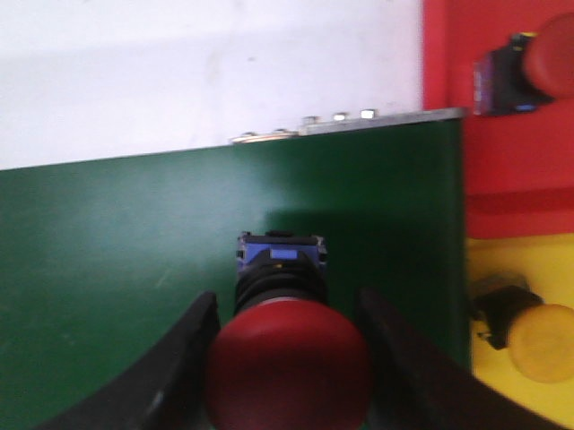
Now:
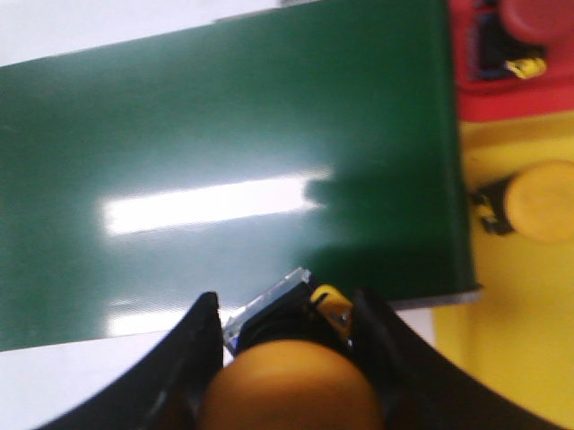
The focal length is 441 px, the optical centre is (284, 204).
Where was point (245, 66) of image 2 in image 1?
[266, 188]
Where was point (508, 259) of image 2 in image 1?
[494, 354]
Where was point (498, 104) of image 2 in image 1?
[500, 222]
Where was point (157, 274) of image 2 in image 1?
hidden
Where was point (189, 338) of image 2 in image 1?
on the gripper
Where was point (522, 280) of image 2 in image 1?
[505, 375]
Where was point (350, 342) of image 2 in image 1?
on the gripper
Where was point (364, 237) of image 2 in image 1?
hidden
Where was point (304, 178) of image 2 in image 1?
hidden
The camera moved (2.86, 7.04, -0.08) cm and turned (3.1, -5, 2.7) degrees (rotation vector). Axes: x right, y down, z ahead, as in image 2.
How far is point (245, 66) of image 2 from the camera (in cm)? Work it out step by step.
Same point in image 1: (266, 188)
Lens distortion: small
Without the rotation = (266, 188) rotated by (-3.1, 5, -2.7) degrees = (304, 212)
Disparity in y = 212 - 66 = 146 px
Pixels from centre = 212 - 204 = 8 px
Depth = (focal length * move down - pixels from centre * move ahead) / disparity = (441 * 7.04 - 8 * (-0.08)) / 146 = (3104.64 - (-0.64)) / 146 = 3105.28 / 146 = 21.3 cm
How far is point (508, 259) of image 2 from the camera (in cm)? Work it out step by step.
Same point in image 1: (494, 354)
Lens distortion: small
Without the rotation = (494, 354) rotated by (-3.1, 5, -2.7) degrees = (556, 377)
Disparity in y = 377 - 259 = 118 px
Pixels from centre = 377 - 204 = 173 px
Depth = (focal length * move down - pixels from centre * move ahead) / disparity = (441 * 7.04 - 173 * (-0.08)) / 118 = (3104.64 - (-13.84)) / 118 = 3118.48 / 118 = 26.4 cm
